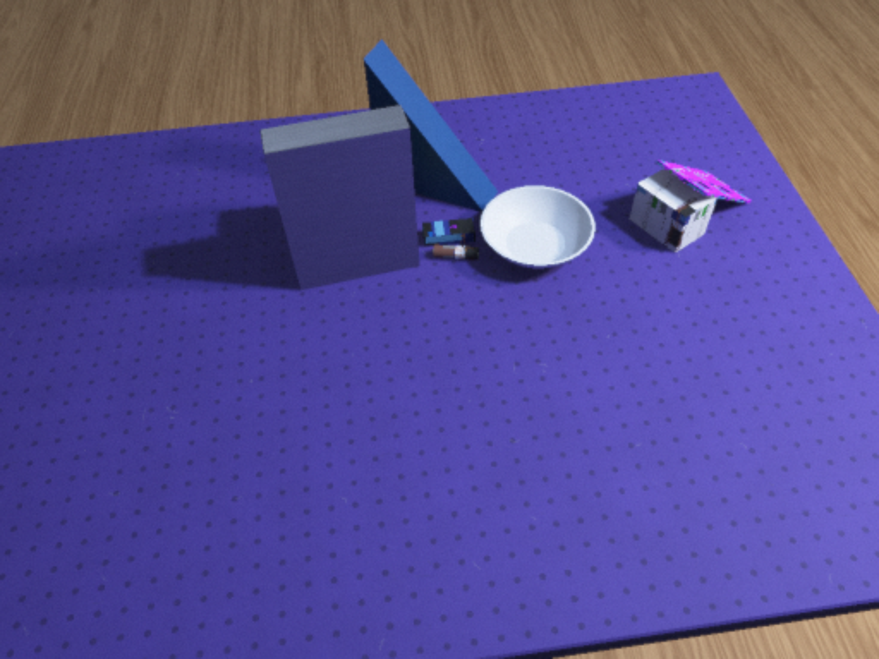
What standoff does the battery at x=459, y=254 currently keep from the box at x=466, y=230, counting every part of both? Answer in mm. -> 7 mm.
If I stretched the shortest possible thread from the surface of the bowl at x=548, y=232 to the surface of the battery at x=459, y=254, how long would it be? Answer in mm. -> 13 mm.
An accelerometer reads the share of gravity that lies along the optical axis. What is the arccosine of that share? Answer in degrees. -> 38°.
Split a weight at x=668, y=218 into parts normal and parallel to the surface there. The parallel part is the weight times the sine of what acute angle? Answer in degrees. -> 89°.
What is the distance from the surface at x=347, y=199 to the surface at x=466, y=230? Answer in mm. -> 159 mm.
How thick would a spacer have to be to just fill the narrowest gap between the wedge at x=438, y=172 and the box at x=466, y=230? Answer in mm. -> 28 mm.
